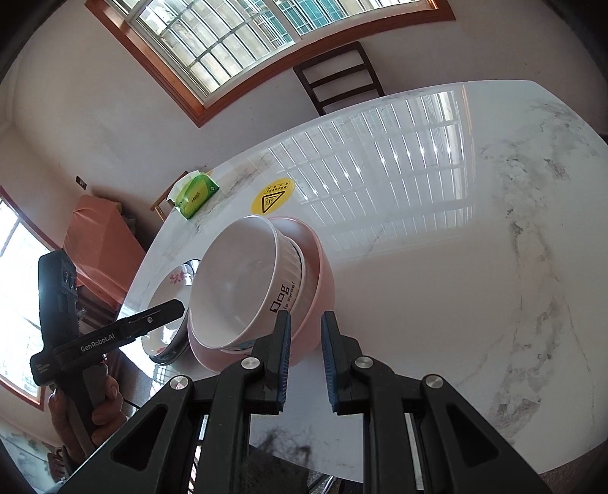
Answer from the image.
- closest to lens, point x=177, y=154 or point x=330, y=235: Point x=330, y=235.
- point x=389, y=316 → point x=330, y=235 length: 131 mm.
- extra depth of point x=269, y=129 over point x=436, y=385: 1098 mm.
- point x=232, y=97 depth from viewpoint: 1007 mm.
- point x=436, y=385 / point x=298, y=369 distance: 168 mm.
